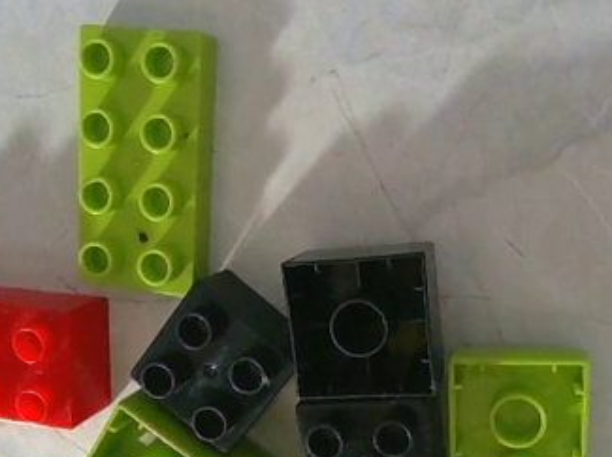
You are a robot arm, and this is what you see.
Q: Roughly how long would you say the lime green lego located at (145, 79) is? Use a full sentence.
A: In the real world, the longest dimension of the lime green lego located at (145, 79) is about 6.2 cm.
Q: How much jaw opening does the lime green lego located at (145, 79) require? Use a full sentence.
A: The lime green lego located at (145, 79) is roughly 3.2 cm across.
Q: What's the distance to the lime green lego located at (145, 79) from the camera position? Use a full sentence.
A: Measured from the camera, the lime green lego located at (145, 79) is 17.4 cm away.
